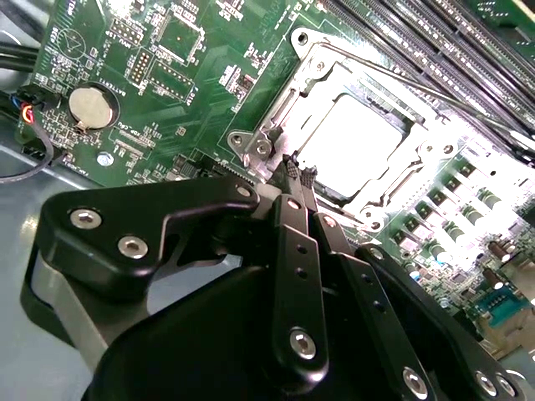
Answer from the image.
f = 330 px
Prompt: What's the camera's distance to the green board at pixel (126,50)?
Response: 14.8 centimeters

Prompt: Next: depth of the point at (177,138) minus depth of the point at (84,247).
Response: 10.0 centimeters

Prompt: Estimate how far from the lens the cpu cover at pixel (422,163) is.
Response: 17.0 centimeters

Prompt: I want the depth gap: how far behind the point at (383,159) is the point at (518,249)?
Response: 3.6 centimeters

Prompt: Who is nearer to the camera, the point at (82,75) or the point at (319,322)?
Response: the point at (319,322)

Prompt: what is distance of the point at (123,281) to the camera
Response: 6.8 centimeters

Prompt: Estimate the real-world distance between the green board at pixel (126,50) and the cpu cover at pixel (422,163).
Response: 15.3 centimeters

